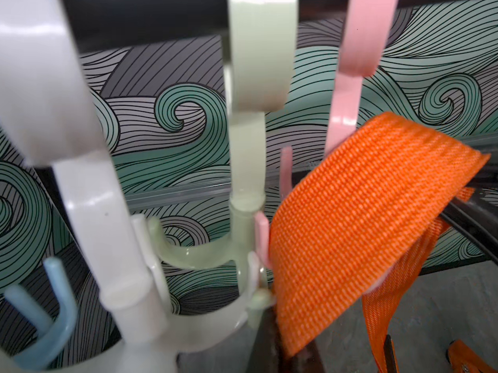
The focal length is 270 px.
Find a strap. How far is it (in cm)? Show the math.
Location: (390, 181)
Endpoints: (309, 341), (412, 121)
Apparent size = √((412 − 309)² + (341 − 121)²) = 243 px
Actual size ≈ 7.0 cm
Distance = focal length × actual size / apparent size = 270 × 7.0 / 243 = 7.8 cm
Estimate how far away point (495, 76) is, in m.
0.617
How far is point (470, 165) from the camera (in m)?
0.083
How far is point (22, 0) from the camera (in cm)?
4.5
